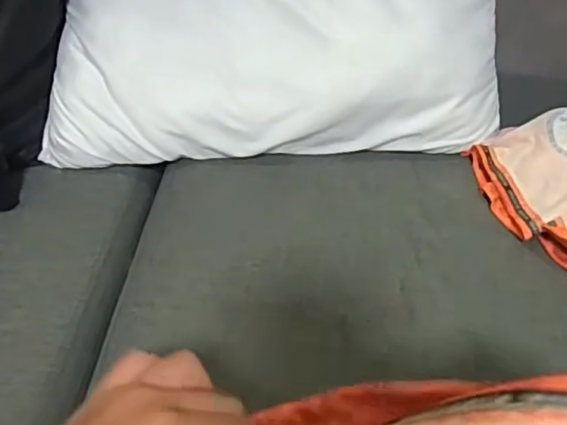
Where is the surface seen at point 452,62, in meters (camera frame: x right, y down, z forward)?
(0.175, -0.155, 0.590)

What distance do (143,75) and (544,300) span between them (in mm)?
434

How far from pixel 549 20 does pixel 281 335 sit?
0.60 metres

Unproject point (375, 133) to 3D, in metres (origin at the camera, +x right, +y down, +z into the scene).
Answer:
(0.097, -0.084, 0.611)

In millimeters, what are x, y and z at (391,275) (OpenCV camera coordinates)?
(96, 53, 539)

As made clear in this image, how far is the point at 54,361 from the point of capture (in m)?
0.49

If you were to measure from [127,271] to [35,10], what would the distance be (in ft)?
0.90

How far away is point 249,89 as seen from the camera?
23.65 inches

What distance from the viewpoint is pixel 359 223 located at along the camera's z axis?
0.57 metres

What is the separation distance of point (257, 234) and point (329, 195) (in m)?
0.08

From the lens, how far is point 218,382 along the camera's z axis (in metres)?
0.47

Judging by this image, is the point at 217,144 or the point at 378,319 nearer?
the point at 378,319

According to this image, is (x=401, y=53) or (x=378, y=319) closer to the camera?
(x=378, y=319)

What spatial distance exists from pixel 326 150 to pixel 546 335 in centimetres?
27.1

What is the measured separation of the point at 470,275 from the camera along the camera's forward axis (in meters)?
0.54

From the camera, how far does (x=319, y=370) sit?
480mm

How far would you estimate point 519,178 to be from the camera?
23.78 inches

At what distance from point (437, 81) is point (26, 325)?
436 millimetres

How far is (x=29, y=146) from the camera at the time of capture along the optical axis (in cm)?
61.6

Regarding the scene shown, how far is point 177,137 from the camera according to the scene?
24.18 inches
